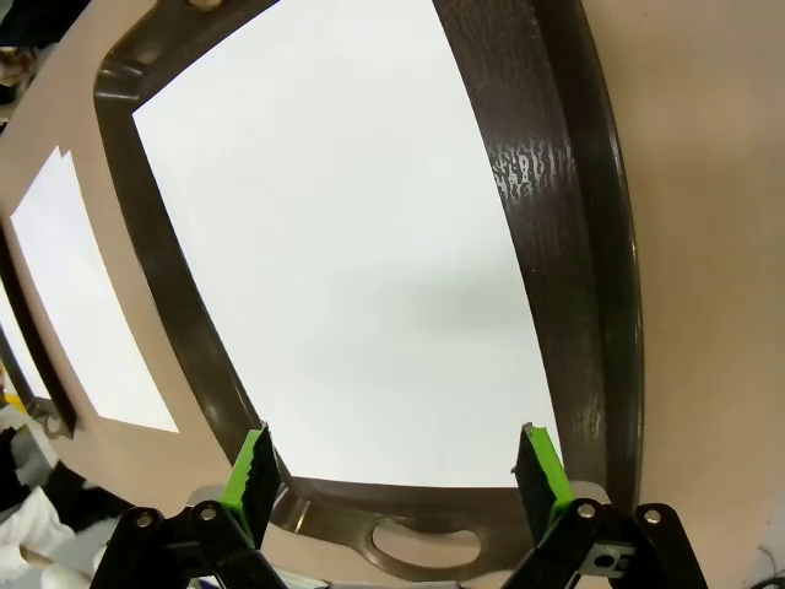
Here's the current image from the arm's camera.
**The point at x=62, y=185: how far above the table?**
0.0 inches

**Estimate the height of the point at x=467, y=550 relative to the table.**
0.6 inches

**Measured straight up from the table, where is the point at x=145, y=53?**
0.6 inches

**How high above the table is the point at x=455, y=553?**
0.7 inches

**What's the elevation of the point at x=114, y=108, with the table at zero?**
0.8 inches

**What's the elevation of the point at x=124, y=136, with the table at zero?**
0.7 inches

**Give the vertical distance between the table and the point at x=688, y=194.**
0.0 inches

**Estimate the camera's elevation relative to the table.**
7.5 inches

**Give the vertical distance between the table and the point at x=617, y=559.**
5.0 inches

